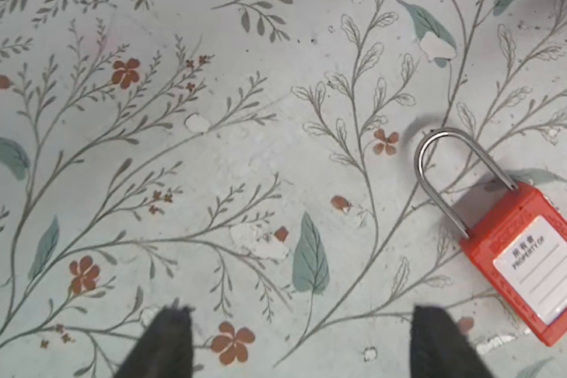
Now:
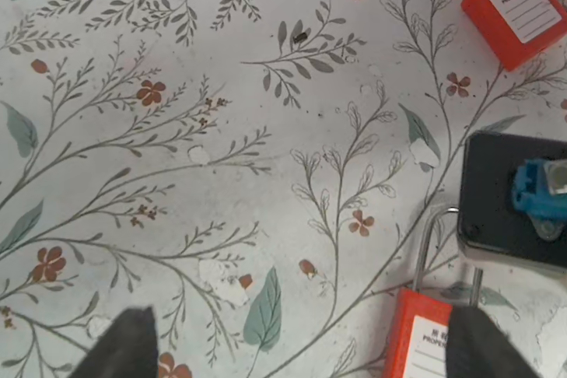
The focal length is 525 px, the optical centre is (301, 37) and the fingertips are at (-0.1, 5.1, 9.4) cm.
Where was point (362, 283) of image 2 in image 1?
[401, 201]
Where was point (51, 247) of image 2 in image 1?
[81, 258]
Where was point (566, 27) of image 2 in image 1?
out of view
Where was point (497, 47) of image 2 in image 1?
out of view
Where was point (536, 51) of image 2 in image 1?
out of view
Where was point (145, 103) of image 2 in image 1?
[124, 86]
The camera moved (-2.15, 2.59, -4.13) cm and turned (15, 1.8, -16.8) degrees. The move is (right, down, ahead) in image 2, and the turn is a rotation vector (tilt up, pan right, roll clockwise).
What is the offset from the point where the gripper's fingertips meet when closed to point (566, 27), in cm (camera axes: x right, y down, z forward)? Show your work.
Match in image 1: out of view, so can't triangulate
Depth ~ 27.5 cm
Right of the camera = (x - centre x) * depth / focal length = (566 - 301) * 27.5 / 525 = 13.9 cm
Down from the camera = (y - centre y) * depth / focal length = (27 - 37) * 27.5 / 525 = -0.5 cm
Offset = (right, down, depth) - fingertips = (13.9, -0.5, 27.5) - (-0.1, 5.1, 9.4) = (14.0, -5.6, 18.1) cm
Between the fingers? no
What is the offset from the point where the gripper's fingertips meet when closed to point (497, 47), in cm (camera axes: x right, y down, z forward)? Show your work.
Match in image 1: out of view, so can't triangulate
Depth ~ 28.4 cm
Right of the camera = (x - centre x) * depth / focal length = (497 - 301) * 28.4 / 525 = 10.6 cm
Down from the camera = (y - centre y) * depth / focal length = (47 - 37) * 28.4 / 525 = 0.5 cm
Offset = (right, down, depth) - fingertips = (10.6, 0.5, 28.4) - (-0.1, 5.1, 9.4) = (10.7, -4.6, 19.0) cm
Between the fingers? no
